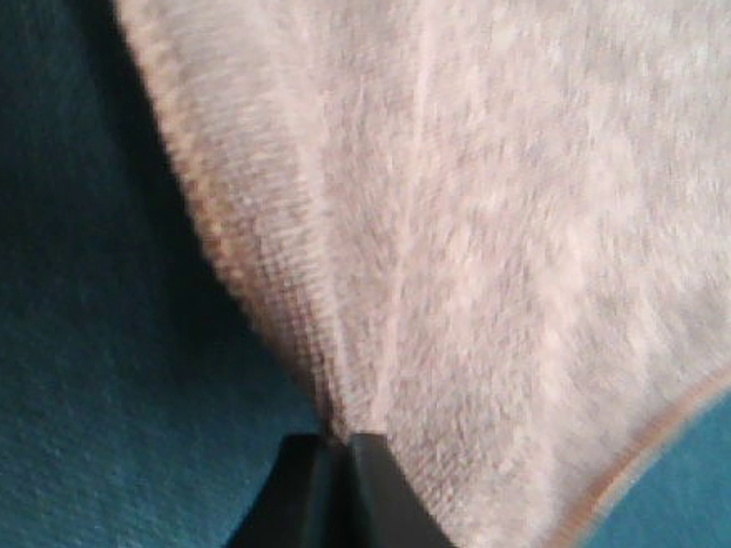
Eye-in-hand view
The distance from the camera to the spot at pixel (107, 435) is 155 mm.
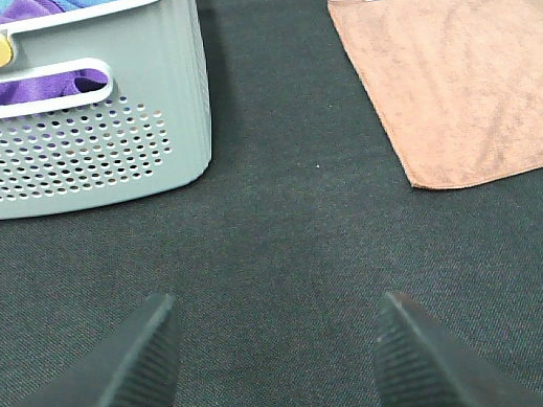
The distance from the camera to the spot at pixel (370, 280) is 406 mm.
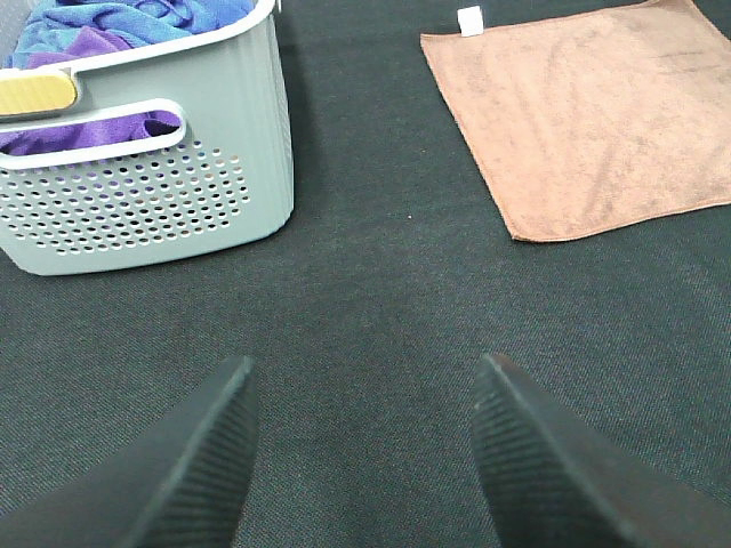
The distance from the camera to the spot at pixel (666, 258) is 450 mm.
